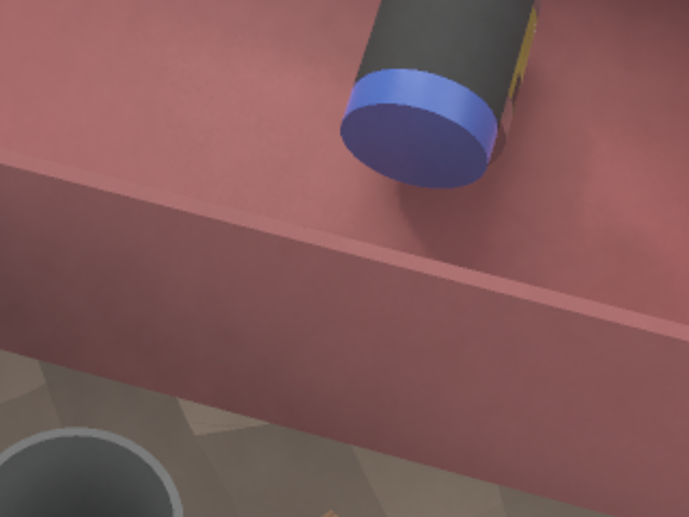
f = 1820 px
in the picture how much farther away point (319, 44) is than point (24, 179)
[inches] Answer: roughly 7.6 inches
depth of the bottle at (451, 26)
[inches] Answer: roughly 25.9 inches
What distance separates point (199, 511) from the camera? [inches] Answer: roughly 26.0 inches
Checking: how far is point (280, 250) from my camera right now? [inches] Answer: roughly 23.4 inches
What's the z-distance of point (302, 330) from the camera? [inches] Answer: roughly 24.7 inches
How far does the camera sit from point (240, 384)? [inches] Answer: roughly 26.3 inches
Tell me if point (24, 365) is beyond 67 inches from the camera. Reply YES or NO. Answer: NO
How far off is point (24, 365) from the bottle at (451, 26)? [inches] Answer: roughly 8.1 inches
